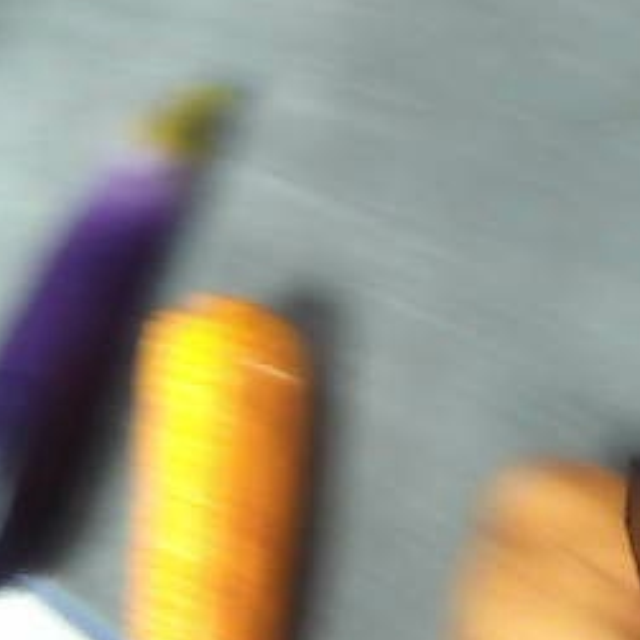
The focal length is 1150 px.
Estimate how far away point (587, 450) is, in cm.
31.9
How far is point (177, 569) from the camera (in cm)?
34.6
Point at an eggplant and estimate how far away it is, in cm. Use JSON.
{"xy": [70, 350], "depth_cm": 41.6}
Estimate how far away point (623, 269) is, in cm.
32.7
